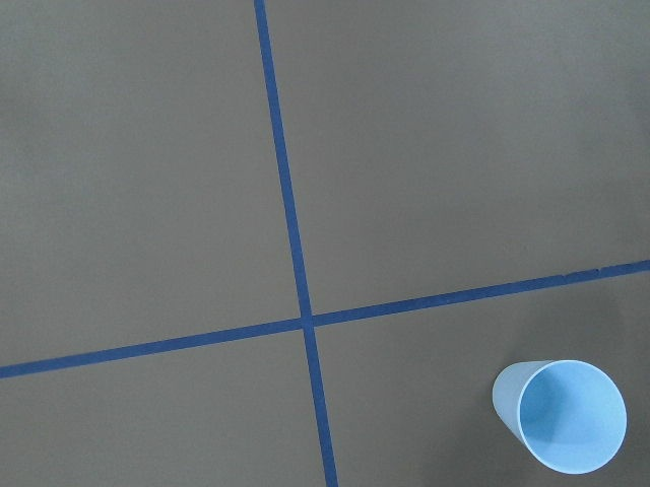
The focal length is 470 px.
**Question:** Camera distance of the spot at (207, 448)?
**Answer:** Maybe 0.409 metres.

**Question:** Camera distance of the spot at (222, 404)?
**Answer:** Maybe 0.414 metres.

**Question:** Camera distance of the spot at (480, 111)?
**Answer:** Maybe 0.447 metres.

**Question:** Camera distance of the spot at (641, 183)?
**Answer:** Maybe 0.437 metres.

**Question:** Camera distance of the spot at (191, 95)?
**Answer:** Maybe 0.451 metres.

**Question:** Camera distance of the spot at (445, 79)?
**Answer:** Maybe 0.452 metres.

